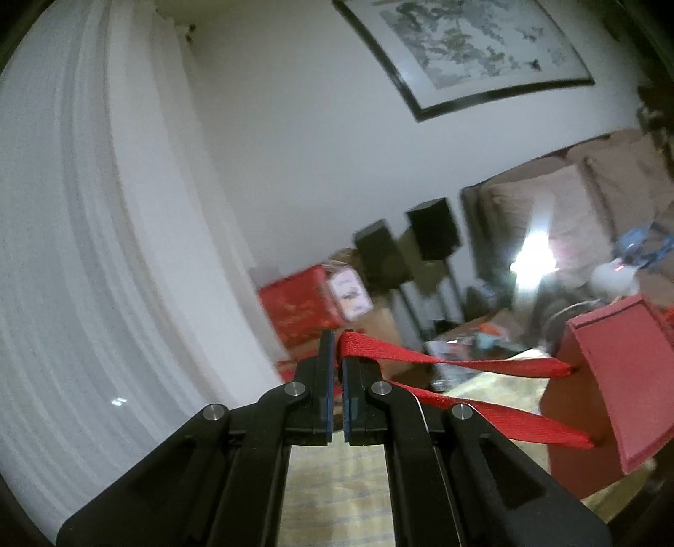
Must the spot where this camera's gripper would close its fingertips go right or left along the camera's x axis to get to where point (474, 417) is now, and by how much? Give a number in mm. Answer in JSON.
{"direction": "right", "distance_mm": 42}

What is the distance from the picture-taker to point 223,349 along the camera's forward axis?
52.4cm

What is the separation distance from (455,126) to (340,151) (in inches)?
23.03

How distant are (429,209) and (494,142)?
23.26 inches

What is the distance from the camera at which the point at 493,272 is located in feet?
3.266

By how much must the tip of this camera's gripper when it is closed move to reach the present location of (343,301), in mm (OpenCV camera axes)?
(29, 69, 739)

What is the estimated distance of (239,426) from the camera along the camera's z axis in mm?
65

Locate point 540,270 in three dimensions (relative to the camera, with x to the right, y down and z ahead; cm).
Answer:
(57.6, 0.1, 56.1)

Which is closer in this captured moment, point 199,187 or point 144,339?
point 144,339

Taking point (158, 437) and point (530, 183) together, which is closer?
point (158, 437)

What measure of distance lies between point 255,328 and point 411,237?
784 millimetres

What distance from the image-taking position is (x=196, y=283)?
53.6cm

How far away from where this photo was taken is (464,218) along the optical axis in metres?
1.109

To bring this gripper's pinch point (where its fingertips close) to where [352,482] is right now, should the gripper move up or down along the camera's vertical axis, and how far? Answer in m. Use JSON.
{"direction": "down", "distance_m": 0.333}

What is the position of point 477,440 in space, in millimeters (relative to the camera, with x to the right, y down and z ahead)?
(39, 46, 51)

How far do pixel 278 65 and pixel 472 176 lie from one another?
3.716 feet

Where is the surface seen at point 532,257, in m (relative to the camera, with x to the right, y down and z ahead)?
(0.563, -0.037, 0.584)

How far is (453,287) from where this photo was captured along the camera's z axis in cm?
105.7

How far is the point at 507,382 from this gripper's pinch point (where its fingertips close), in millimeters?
450

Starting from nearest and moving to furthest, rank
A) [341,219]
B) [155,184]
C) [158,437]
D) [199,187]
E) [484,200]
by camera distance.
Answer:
[158,437] → [155,184] → [199,187] → [484,200] → [341,219]

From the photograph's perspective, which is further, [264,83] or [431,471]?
[264,83]

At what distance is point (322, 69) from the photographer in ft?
3.321

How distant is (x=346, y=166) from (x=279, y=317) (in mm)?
732

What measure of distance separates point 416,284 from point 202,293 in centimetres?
95.8

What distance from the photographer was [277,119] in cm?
108.5

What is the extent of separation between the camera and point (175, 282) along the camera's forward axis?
0.465 m

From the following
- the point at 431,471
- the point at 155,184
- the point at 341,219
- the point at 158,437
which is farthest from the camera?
the point at 341,219
